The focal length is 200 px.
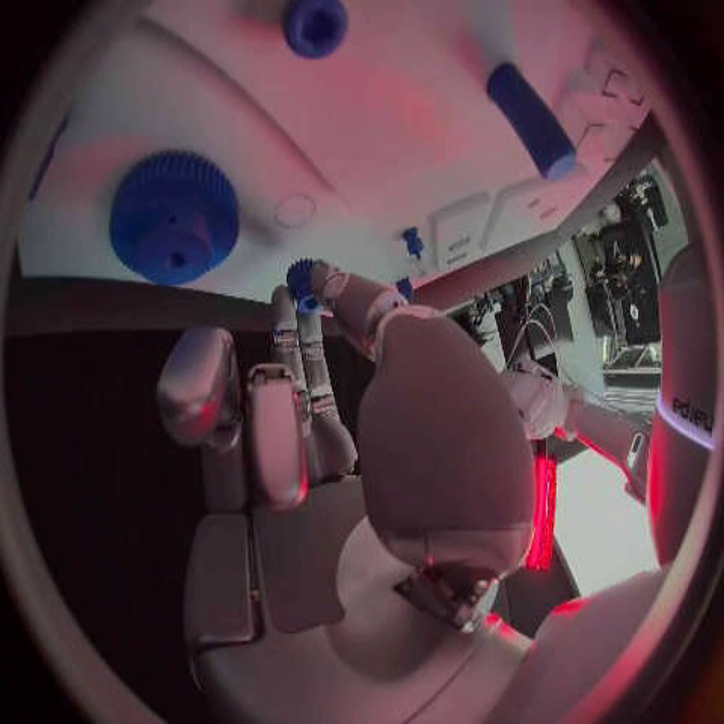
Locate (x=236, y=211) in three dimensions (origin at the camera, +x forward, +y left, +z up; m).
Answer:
(0.070, 0.052, 0.052)

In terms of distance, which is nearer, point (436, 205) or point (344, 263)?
point (436, 205)

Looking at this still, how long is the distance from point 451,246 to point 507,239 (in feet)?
0.346

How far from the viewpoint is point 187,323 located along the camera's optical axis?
16.0 cm

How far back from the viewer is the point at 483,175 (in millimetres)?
104

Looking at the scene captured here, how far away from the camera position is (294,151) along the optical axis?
6.7 centimetres

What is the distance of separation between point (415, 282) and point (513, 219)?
0.497ft

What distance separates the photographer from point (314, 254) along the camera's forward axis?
14.4 centimetres

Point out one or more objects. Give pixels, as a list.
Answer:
- large blue gear [174, 216]

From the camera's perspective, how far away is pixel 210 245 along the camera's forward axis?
0.067 meters

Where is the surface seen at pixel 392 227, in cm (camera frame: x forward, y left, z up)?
(14.4, -2.9, 8.4)

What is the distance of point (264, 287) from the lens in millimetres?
157

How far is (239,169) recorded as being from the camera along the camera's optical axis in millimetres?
62

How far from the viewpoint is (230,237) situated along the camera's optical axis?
7.5 cm

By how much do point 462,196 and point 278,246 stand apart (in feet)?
0.456

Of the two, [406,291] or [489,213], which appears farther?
[406,291]

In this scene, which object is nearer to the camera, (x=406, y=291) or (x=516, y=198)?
(x=516, y=198)
